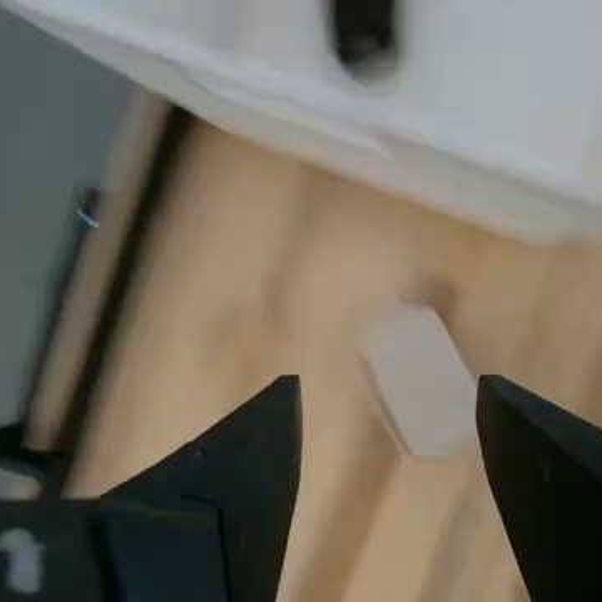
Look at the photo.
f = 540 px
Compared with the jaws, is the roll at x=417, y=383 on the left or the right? right
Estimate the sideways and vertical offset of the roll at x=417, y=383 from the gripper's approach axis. 3.8 centimeters to the right, 12.1 centimeters down
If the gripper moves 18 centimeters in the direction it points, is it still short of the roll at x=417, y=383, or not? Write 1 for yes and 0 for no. 1
